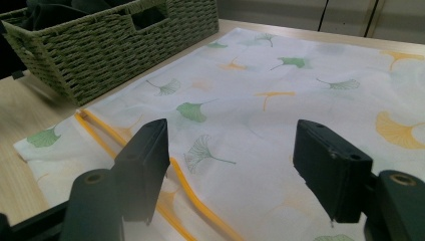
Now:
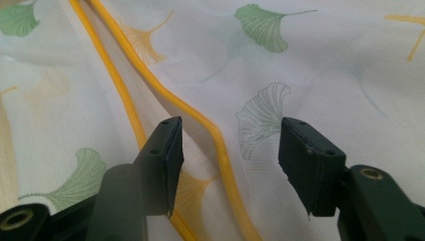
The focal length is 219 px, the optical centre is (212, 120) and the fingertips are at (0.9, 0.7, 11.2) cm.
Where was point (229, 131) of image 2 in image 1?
[181, 161]
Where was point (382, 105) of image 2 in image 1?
[259, 134]
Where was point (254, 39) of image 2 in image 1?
[188, 118]
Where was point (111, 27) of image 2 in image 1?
[106, 129]
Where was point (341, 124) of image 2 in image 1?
[240, 146]
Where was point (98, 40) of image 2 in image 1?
[99, 138]
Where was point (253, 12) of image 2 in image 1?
[185, 106]
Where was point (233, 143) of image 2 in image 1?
[184, 166]
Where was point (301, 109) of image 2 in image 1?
[218, 145]
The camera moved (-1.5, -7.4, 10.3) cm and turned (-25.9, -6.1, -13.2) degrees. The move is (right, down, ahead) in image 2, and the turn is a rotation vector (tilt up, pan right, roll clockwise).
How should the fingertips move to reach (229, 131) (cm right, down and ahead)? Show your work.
Same point in image 1: (181, 161)
Lens distortion: small
With the camera's turn undone = (181, 161) rotated by (25.9, 6.1, 13.2) degrees = (207, 55)
Parallax in y = 55 − 131 = -76 px
Pixels from centre = 55 − 120 = -65 px
Depth = (focal length × move down − pixels from centre × move ahead) / parallax = (219 × (-7.4) − (-65) × 10.3) / (-76) = (-1620.6 − (-669.5)) / (-76) = -951.1 / (-76) = 12.5 cm
Right of the camera = (x − centre x) × depth / focal length = (229 − 212) × 12.5 / 219 = 1.0 cm
Down from the camera = (y − centre y) × depth / focal length = (131 − 120) × 12.5 / 219 = 0.6 cm
From the fingertips = (right, down, depth) − fingertips = (1.0, 0.6, 12.5) − (0.9, 0.7, 11.2) = (0.1, -0.1, 1.3) cm
Would closing now pinch that exact spot? maybe
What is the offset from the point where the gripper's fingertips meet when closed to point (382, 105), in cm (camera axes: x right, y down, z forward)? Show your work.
Same point in image 1: (259, 134)
Lens distortion: small
With the camera's turn undone = (259, 134) rotated by (25.9, 6.1, 13.2) degrees = (296, 45)
Parallax in x = 296 − 382 = -86 px
Pixels from centre = 296 − 212 = 84 px
Depth = (focal length × move right − pixels from centre × move ahead) / parallax = (219 × (-1.5) − 84 × 10.3) / (-86) = (-328.5 − 865.2) / (-86) = -1193.7 / (-86) = 13.9 cm
Right of the camera ≈ 11.0 cm
Down from the camera ≈ -0.9 cm
From the fingertips = (right, down, depth) − fingertips = (11.0, -0.9, 13.9) − (0.9, 0.7, 11.2) = (10.1, -1.6, 2.7) cm
Would closing now pinch that exact spot? no
